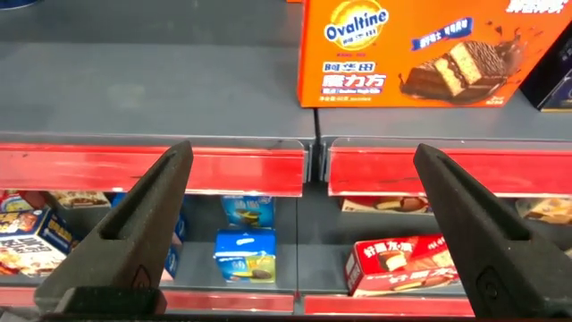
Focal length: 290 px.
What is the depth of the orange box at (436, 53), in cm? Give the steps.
True span ~ 18.1 cm
Edge pixels: (300, 53), (545, 53)
Span in pixels = 545 - 300 = 245 px
Distance from the camera = focal length * true span / span in pixels = 290 * 18.1 / 245 = 21.4 cm
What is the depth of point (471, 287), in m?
0.088
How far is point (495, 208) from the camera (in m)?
0.087
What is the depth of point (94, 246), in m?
0.073
